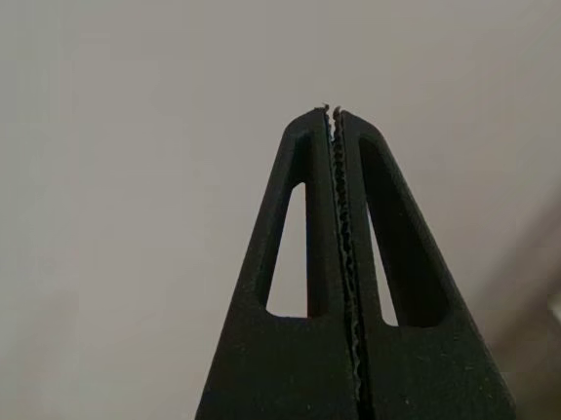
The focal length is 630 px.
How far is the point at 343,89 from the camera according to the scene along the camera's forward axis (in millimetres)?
323

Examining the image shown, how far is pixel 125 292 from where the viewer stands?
403 millimetres

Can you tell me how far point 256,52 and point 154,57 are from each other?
0.154 feet

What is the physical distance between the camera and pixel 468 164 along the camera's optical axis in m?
0.430

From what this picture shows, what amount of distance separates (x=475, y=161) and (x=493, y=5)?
13.8cm

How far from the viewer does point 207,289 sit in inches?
17.13

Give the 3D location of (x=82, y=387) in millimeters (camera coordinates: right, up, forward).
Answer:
(-153, -136, 492)

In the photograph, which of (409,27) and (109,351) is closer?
(409,27)

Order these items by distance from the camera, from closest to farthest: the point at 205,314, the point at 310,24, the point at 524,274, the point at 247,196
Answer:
the point at 310,24 < the point at 247,196 < the point at 205,314 < the point at 524,274

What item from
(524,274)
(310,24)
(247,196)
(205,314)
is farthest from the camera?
(524,274)

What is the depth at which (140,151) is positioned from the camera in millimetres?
305

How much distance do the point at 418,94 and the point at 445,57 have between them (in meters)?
0.026

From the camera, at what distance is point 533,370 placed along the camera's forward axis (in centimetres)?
77.3

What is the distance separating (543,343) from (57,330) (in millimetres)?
547

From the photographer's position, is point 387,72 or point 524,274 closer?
point 387,72

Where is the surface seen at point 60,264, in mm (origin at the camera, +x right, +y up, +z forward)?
(-123, -30, 353)

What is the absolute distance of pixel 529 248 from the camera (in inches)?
22.93

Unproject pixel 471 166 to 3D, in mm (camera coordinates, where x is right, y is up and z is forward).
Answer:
(132, 31, 435)

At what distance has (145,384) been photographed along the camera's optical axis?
0.528m

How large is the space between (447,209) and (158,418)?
33.5 cm

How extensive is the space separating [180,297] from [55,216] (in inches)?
5.28

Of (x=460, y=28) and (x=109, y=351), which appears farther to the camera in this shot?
(x=109, y=351)

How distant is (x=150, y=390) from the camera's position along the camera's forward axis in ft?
1.780
